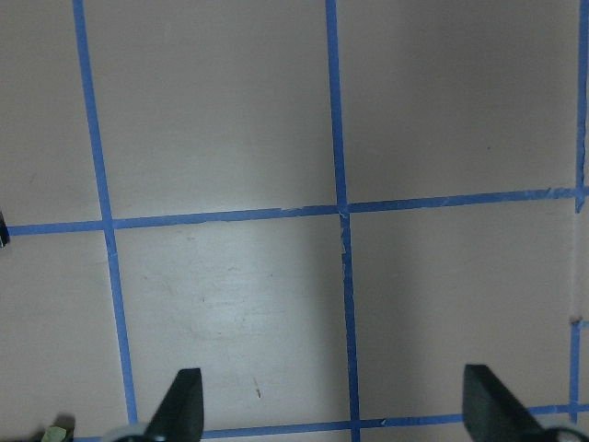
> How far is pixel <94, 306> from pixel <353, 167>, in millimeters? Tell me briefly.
About 306 mm.
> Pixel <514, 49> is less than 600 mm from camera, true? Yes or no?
Yes
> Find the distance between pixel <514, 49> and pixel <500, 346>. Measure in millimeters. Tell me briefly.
Looks like 305 mm.
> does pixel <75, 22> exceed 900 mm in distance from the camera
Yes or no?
No
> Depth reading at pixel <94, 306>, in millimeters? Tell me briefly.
447 mm, roughly.
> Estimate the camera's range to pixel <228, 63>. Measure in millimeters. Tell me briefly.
Roughly 414 mm from the viewpoint.
